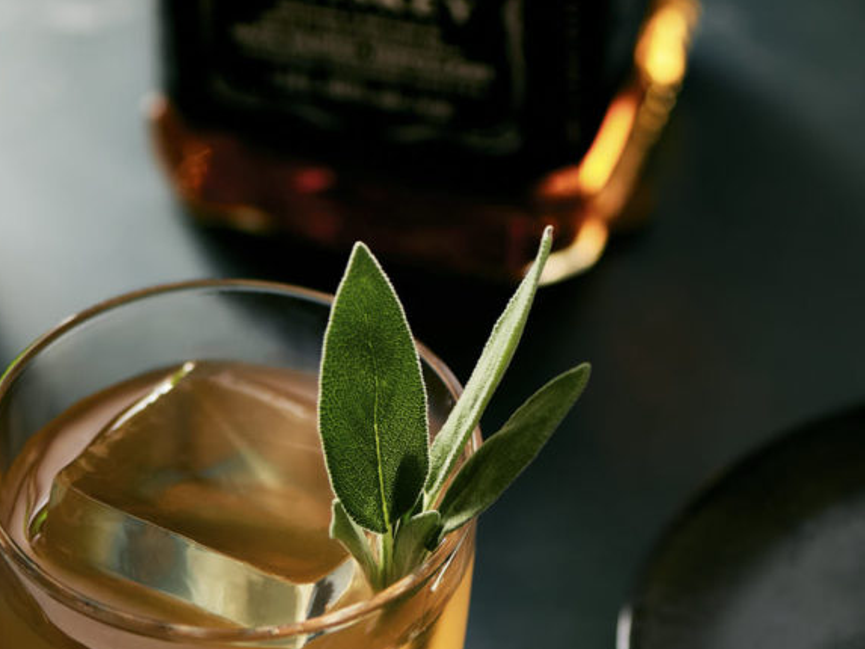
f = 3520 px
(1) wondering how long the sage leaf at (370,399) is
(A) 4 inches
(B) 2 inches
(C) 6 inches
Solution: B
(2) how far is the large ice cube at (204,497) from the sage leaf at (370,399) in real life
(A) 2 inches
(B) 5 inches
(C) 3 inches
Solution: A
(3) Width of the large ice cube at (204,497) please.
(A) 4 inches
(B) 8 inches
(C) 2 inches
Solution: C
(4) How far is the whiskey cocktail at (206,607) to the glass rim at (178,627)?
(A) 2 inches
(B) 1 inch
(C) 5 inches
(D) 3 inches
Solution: B
